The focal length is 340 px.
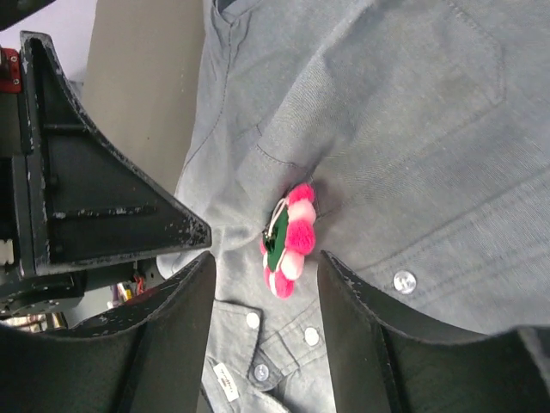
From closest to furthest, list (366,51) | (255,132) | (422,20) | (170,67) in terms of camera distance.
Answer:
(422,20)
(366,51)
(255,132)
(170,67)

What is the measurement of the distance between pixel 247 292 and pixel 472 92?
0.647 feet

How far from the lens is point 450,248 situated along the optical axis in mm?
160

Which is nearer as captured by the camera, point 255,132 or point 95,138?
point 95,138

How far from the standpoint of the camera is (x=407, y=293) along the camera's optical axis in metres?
0.177

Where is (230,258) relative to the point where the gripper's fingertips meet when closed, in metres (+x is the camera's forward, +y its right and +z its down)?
(0.112, -0.031, 0.018)

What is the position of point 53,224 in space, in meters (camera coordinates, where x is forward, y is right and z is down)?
(0.140, -0.093, 0.006)

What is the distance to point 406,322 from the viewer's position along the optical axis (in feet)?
0.243

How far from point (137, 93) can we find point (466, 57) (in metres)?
0.308

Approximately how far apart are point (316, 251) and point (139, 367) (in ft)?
0.526

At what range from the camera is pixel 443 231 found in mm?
162

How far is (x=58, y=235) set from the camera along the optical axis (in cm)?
14.2

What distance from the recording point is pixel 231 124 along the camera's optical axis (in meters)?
0.234

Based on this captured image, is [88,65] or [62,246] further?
[88,65]

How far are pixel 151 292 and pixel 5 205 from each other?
0.089 m

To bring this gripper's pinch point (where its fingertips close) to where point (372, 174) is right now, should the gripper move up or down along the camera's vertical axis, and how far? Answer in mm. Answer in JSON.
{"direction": "up", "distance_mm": 39}

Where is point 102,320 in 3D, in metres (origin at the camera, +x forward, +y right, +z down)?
(0.075, -0.039, 0.025)

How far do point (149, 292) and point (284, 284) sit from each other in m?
0.097

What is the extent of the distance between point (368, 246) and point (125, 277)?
0.288 metres

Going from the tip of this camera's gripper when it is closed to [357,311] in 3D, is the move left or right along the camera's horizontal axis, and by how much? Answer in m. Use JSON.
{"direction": "right", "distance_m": 0.024}

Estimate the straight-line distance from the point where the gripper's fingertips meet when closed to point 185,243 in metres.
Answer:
0.049

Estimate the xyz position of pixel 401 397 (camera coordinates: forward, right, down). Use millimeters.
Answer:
(60, 23, 34)

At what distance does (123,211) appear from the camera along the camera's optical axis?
0.516 ft

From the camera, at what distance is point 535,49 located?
130mm

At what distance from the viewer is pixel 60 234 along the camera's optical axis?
14.3 cm

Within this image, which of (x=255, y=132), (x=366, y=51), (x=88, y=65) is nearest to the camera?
(x=366, y=51)

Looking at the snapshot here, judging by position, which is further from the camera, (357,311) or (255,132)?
(255,132)
